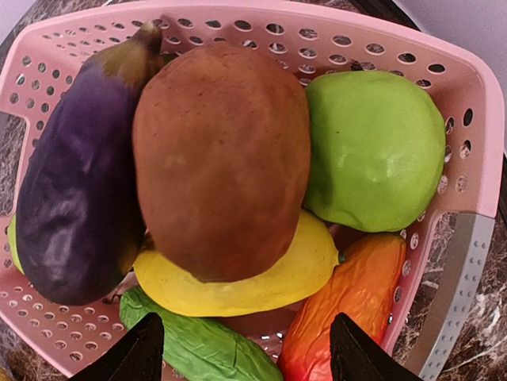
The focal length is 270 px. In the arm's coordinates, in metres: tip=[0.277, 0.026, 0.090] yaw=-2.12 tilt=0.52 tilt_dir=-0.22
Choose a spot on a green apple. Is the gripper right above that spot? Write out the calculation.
Green apple: at (376, 152)
Going straight down, the gripper lands at: (256, 307)
Gap right in the picture ≈ 0.049 m
Gap up in the picture ≈ 0.066 m
Picture right, in the arm's axes = (cos(yaw), sin(yaw)) = (cos(-2.12), sin(-2.12)) = (-0.522, -0.853)
Picture up, in the arm's axes = (-sin(yaw), cos(yaw)) = (0.853, -0.522)
Move = gap right × picture right + gap up × picture up = 0.049 × (-0.522, -0.853) + 0.066 × (0.853, -0.522) = (0.031, -0.076) m
New position = tip + move = (0.277, 0.026) + (0.031, -0.076) = (0.308, -0.050) m
Length of the move = √(0.031² + (-0.076)²) = 0.082 m
Lined up (within 0.02 m)? 0.082 ≥ 0.02, so no
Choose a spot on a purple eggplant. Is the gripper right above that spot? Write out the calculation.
Purple eggplant: at (76, 175)
Going straight down, the gripper lands at: (256, 307)
Gap right in the picture ≈ -0.062 m
Gap up in the picture ≈ 0.058 m
Picture right, in the arm's axes = (cos(yaw), sin(yaw)) = (cos(-2.12), sin(-2.12)) = (-0.522, -0.853)
Picture up, in the arm's axes = (-sin(yaw), cos(yaw)) = (0.853, -0.522)
Move = gap right × picture right + gap up × picture up = -0.062 × (-0.522, -0.853) + 0.058 × (0.853, -0.522) = (0.082, 0.023) m
New position = tip + move = (0.277, 0.026) + (0.082, 0.023) = (0.359, 0.049) m
Length of the move = √(0.082² + 0.023²) = 0.085 m
Lined up (within 0.02 m)? 0.085 ≥ 0.02, so no
